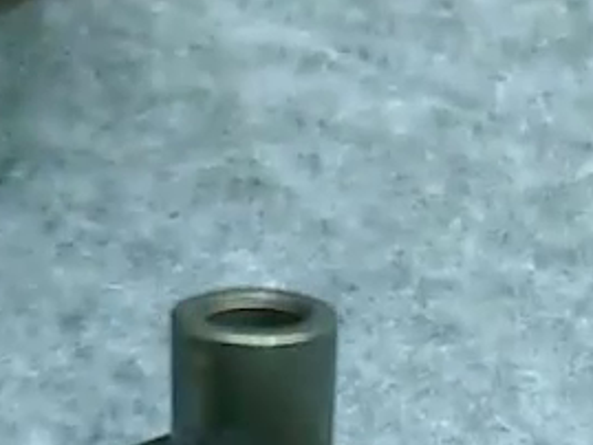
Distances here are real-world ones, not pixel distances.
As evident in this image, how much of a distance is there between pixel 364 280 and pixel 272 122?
0.105ft

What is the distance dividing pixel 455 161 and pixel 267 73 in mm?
36

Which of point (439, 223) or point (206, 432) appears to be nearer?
point (206, 432)

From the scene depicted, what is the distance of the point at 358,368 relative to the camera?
0.539 feet

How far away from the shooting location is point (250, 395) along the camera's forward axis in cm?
9.6

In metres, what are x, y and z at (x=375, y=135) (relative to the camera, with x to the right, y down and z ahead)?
(0.014, -0.015, 0.173)

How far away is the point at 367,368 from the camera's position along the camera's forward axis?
0.539 feet

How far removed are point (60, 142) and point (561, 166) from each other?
0.086 metres

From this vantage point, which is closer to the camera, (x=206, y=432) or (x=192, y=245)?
(x=206, y=432)

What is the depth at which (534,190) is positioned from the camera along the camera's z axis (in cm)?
17.1

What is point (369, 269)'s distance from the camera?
0.168 meters

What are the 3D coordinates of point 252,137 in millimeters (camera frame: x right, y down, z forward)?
(-8, -15, 173)

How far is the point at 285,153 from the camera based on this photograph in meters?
0.173

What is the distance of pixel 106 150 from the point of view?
0.568 ft

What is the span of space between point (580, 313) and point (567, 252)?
0.011 meters

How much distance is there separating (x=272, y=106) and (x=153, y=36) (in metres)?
0.025

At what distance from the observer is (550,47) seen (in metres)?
0.176

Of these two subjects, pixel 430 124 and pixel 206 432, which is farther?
pixel 430 124

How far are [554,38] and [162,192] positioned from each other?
74 millimetres

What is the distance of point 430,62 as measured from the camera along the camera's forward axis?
0.577ft

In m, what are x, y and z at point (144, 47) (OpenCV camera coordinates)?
(-0.027, -0.031, 0.177)
